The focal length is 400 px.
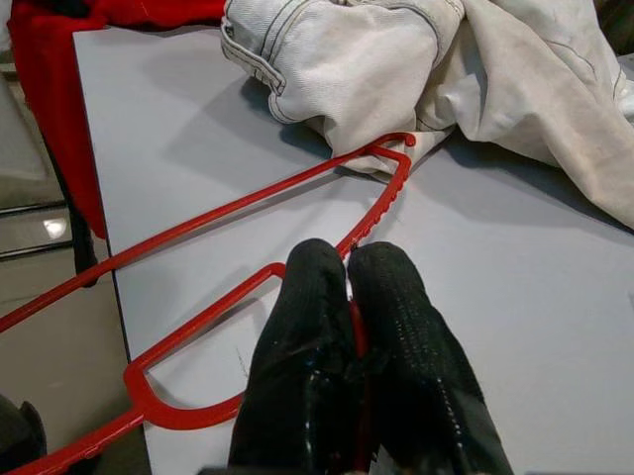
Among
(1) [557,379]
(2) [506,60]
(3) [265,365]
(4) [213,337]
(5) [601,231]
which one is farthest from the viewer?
(5) [601,231]

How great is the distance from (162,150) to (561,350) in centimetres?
26.3

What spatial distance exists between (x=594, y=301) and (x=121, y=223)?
0.939 feet

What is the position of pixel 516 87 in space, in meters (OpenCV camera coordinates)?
(0.131, -0.097, 0.264)

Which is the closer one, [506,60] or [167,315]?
[167,315]

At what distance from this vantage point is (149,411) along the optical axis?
157 millimetres

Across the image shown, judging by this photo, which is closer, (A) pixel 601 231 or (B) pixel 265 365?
(B) pixel 265 365

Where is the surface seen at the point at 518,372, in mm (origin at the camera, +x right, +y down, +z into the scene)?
(103, 70, 207)

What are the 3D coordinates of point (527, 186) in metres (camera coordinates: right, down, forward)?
(0.170, -0.040, 0.326)

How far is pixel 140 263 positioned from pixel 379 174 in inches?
6.36

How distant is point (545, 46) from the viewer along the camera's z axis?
28.3 cm

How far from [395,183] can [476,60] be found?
0.12 metres

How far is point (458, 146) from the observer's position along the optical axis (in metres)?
0.34

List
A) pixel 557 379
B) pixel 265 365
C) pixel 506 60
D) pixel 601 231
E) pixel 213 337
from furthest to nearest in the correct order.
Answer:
pixel 601 231 → pixel 506 60 → pixel 557 379 → pixel 213 337 → pixel 265 365

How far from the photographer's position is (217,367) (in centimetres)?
17.5

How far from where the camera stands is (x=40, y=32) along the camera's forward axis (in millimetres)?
332

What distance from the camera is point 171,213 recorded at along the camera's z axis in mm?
226

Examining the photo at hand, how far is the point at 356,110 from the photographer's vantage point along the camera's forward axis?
0.751 feet

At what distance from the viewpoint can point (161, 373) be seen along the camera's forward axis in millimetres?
169

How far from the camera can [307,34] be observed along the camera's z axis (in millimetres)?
225

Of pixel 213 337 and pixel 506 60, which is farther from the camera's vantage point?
pixel 506 60

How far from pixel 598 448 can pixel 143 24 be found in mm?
430

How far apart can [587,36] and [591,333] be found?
0.818 ft
